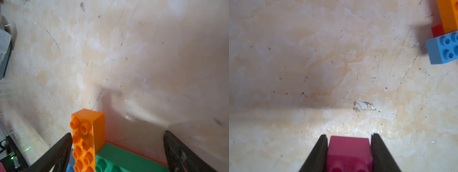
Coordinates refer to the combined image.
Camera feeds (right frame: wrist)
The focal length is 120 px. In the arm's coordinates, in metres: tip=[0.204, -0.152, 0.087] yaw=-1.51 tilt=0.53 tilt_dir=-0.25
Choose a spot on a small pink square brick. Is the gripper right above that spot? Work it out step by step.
Small pink square brick: at (349, 155)
Spot straight below the gripper: (348, 141)
Error right in the image ≈ -0.002 m
Error up in the image ≈ -0.001 m
Image right, in the arm's axes = (cos(yaw), sin(yaw)) = (cos(-1.51), sin(-1.51)) = (0.061, -0.998)
Image up, in the arm's axes = (-sin(yaw), cos(yaw)) = (0.998, 0.061)
Move = error right × image right + error up × image up = -0.002 × (0.061, -0.998) + (-0.001) × (0.998, 0.061) = (-0.001, 0.002) m
New position = tip + move = (0.204, -0.152) + (-0.001, 0.002) = (0.203, -0.150) m
Distance to move = √((-0.001)² + 0.002²) = 0.002 m
Lined up (within 0.02 m)? 0.002 < 0.02, so yes
